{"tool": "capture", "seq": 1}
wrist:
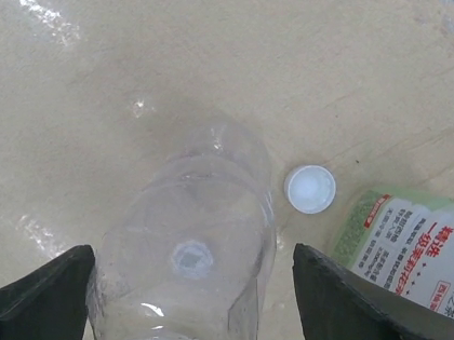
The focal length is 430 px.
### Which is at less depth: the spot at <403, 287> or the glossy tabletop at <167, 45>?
spot at <403, 287>

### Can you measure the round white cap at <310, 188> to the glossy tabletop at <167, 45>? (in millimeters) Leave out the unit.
126

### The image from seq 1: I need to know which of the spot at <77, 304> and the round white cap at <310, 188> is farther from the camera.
round white cap at <310, 188>

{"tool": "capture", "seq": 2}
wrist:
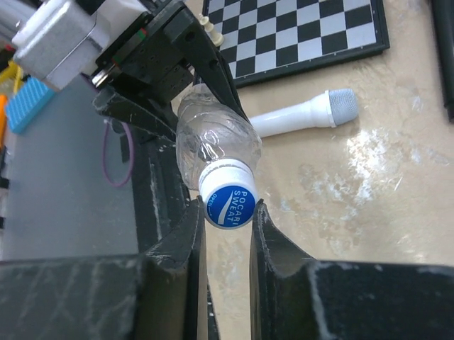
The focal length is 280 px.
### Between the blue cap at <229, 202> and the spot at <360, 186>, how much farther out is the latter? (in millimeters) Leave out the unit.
208

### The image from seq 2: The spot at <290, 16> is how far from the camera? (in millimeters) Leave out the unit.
456

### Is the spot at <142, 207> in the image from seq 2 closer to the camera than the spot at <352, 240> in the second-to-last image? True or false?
false

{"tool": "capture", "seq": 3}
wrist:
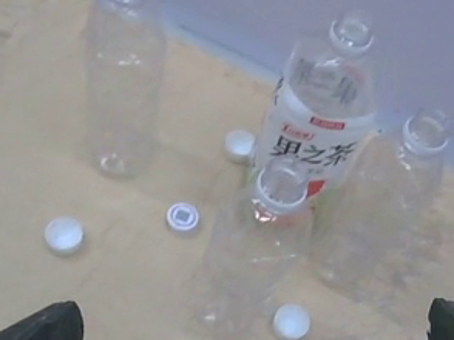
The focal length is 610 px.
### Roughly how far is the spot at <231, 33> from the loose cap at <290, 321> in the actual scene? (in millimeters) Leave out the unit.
355

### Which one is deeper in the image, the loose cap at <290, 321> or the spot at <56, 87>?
spot at <56, 87>

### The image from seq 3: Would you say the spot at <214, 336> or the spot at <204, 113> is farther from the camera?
spot at <204, 113>

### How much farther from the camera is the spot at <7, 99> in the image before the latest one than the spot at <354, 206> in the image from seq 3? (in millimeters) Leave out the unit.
415

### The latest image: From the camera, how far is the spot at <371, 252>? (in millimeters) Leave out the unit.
510

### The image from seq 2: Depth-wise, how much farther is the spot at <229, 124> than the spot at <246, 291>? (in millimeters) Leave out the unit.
130

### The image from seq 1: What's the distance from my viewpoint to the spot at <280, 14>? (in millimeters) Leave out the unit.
274

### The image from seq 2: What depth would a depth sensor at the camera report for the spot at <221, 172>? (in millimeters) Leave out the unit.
144

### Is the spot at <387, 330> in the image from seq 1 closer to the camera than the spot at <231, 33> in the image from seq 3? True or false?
true

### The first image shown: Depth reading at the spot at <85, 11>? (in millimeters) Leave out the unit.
257

